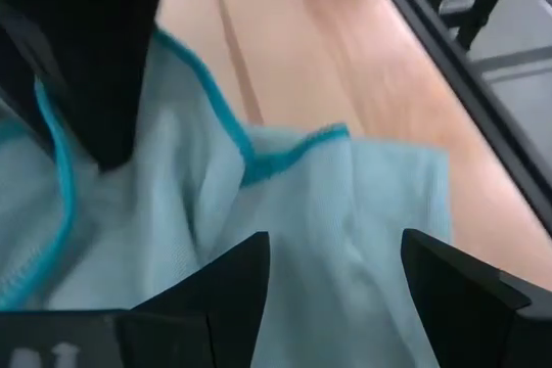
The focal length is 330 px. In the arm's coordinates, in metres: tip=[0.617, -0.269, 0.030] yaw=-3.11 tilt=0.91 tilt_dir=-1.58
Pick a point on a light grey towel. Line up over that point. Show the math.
Light grey towel: at (311, 216)
Spot straight below the gripper: (329, 260)
Offset right in the image ≈ -0.006 m
Offset up in the image ≈ 0.017 m
Image right, in the arm's axes = (cos(yaw), sin(yaw)) = (cos(-3.11), sin(-3.11)) = (-1.000, -0.032)
Image up, in the arm's axes = (-sin(yaw), cos(yaw)) = (0.032, -1.000)
Move = offset right · image right + offset up · image up = -0.006 · (-1.000, -0.032) + 0.017 · (0.032, -1.000) = (0.007, -0.017) m
Goal = tip + move = (0.617, -0.269) + (0.007, -0.017) = (0.624, -0.286) m
Distance to move = √(0.007² + (-0.017)²) = 0.018 m
Lined up before the move (within 0.02 m)? 0.018 < 0.02, so yes
